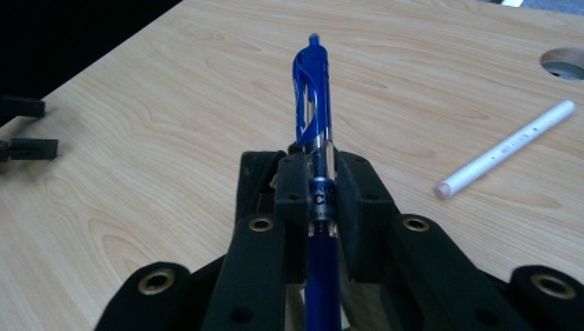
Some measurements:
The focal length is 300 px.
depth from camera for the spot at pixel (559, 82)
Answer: 28.0 centimeters.
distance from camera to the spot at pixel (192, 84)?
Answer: 37.8 centimeters.
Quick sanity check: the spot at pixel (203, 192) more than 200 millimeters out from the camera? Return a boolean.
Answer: True
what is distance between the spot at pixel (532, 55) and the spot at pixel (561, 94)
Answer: 5.8 centimeters.
